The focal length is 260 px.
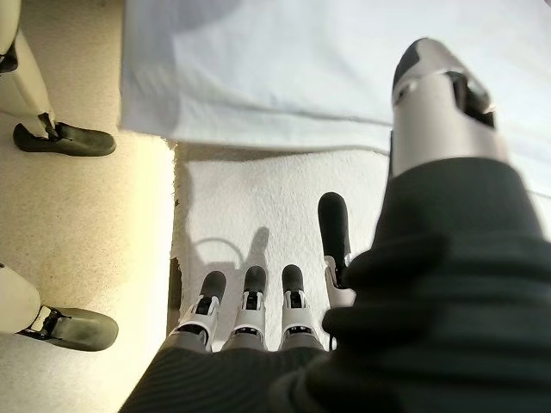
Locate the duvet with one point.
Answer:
(343,60)

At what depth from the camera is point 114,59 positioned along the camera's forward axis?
0.692 metres

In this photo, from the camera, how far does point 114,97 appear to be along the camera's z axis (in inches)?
26.12
